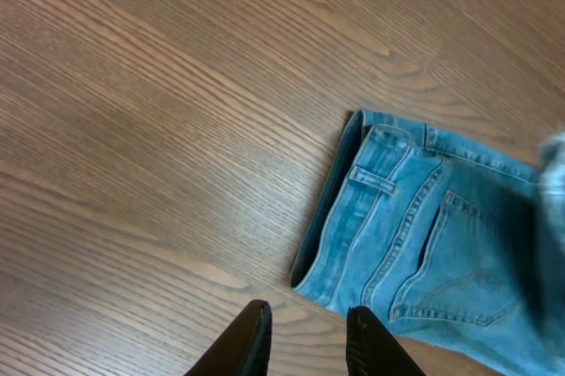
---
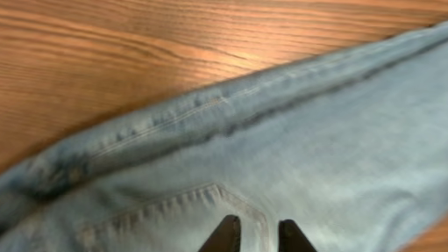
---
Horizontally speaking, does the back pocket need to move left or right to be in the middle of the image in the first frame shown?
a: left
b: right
a
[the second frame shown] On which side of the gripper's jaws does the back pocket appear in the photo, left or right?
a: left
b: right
a
